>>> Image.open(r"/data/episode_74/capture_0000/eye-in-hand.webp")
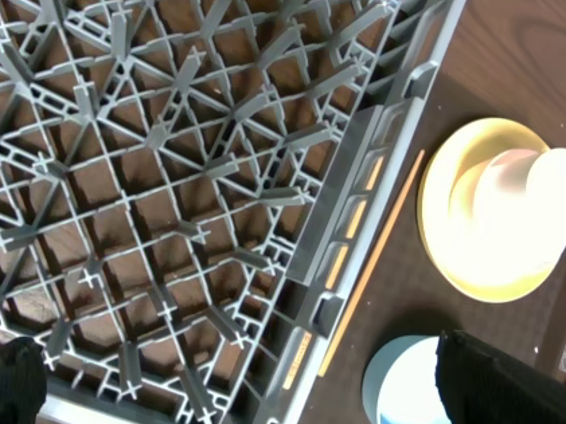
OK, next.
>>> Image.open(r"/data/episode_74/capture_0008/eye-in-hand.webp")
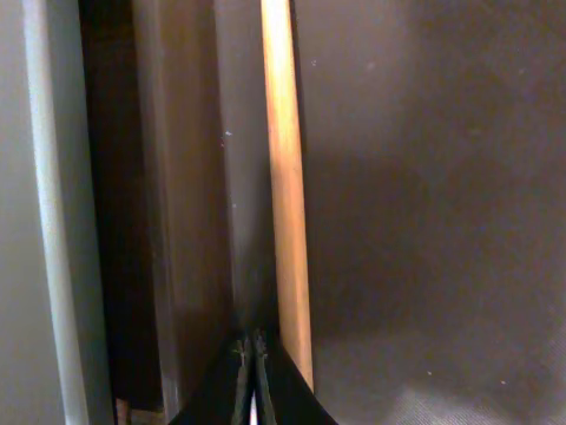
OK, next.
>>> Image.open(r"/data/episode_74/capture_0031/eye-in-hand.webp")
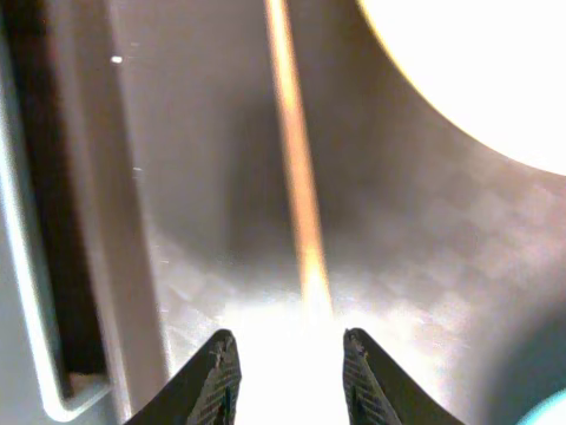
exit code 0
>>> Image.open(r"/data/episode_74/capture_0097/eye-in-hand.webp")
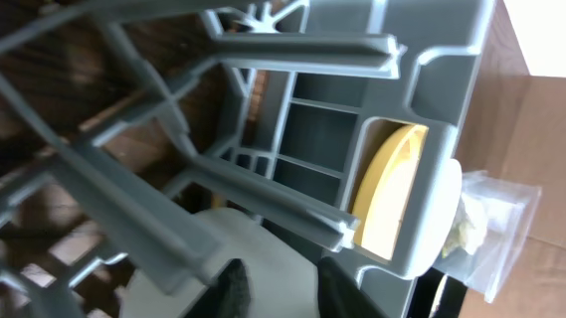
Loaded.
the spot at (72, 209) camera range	4.8 inches
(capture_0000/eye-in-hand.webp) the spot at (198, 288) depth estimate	14.4 inches
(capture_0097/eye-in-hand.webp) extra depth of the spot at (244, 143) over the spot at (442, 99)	2.0 inches
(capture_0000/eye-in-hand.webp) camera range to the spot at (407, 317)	17.6 inches
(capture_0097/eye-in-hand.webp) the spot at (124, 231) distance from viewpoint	3.4 inches
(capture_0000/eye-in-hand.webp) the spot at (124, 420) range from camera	13.0 inches
